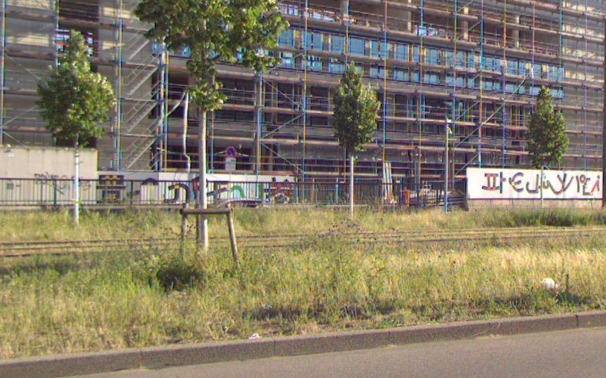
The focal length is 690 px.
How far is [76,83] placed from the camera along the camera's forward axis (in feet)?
76.0

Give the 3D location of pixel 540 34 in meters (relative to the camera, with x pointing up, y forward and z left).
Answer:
(13.66, 60.80, -21.72)

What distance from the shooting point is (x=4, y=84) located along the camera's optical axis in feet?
132

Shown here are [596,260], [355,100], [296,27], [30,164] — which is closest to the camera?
[596,260]

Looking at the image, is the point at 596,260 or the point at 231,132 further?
the point at 231,132

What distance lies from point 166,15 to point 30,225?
38.0 ft

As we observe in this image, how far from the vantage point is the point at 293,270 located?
349 inches

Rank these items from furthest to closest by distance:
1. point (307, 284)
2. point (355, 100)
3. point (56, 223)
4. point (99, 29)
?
point (99, 29) → point (355, 100) → point (56, 223) → point (307, 284)

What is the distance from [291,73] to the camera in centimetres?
4672

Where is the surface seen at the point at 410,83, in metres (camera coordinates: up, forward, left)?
(7.81, 52.53, -8.34)

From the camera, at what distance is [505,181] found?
47676 mm

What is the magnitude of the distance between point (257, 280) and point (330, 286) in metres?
1.01

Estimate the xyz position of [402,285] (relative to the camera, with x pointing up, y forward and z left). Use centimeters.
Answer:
(-112, 828, -121)

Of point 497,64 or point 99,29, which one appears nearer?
point 99,29

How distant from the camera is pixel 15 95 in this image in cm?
4211

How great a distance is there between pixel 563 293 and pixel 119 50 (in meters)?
40.4

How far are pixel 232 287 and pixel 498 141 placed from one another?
168 ft

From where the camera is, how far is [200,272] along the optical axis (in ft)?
30.1

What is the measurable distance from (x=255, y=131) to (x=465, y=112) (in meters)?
19.7

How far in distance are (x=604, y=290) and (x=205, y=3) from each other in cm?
656

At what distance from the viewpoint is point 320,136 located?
1877 inches

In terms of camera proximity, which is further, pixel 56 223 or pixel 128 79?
pixel 128 79

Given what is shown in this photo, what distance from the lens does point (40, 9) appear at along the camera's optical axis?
42447mm
